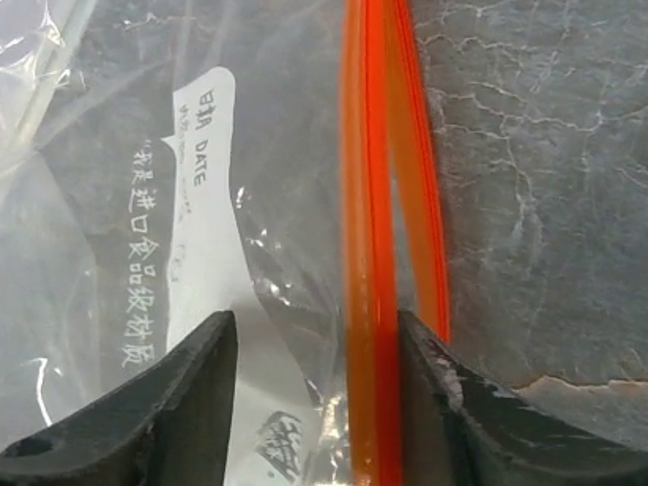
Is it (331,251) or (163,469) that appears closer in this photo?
(163,469)

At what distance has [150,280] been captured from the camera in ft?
0.69

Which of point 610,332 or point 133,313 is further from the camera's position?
point 133,313

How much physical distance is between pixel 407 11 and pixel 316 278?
0.08 meters

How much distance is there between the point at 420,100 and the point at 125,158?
108mm

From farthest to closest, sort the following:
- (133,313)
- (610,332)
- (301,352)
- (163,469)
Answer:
(133,313)
(301,352)
(610,332)
(163,469)

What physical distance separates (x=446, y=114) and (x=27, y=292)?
0.555 feet

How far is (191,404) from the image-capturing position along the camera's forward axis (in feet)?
0.30

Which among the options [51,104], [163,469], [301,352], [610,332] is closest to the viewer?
[163,469]

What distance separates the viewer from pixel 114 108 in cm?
22.2

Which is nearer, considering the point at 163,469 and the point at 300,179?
the point at 163,469

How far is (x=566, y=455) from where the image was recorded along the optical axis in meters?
0.07

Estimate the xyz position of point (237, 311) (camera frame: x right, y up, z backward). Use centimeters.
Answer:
(-2.1, -1.7, -14.9)

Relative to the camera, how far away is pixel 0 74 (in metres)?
0.25

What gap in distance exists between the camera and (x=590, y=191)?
154mm

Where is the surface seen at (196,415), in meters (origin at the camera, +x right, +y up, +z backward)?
(-0.018, -0.024, -0.087)

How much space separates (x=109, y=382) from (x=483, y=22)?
0.17 m

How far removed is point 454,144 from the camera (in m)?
0.17

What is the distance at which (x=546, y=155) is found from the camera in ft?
0.52

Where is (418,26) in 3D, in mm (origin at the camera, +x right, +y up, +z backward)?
(27, 62, -176)

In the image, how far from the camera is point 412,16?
0.581 feet

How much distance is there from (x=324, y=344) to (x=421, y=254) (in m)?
0.04
